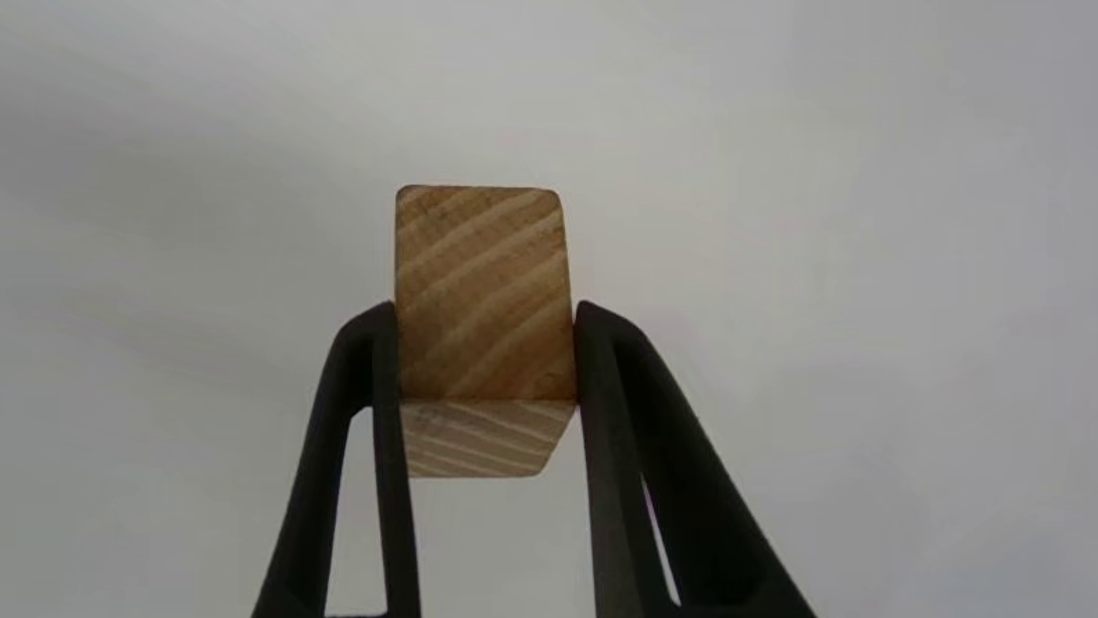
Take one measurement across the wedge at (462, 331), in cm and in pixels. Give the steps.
True size ≈ 2.4 cm
Edges: (398, 334), (572, 327)
Apparent size = √((572 - 398)² + (334 - 327)²) = 174 px
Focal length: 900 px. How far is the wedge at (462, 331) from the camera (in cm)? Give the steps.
Distance from the camera = focal length · true size / apparent size = 900 · 2.4 / 174 = 12.4 cm
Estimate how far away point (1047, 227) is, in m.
0.322
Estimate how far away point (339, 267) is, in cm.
28.1
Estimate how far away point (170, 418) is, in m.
0.287
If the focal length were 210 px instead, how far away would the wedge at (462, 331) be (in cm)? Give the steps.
Distance from the camera = focal length · true size / apparent size = 210 · 2.4 / 174 = 2.9 cm
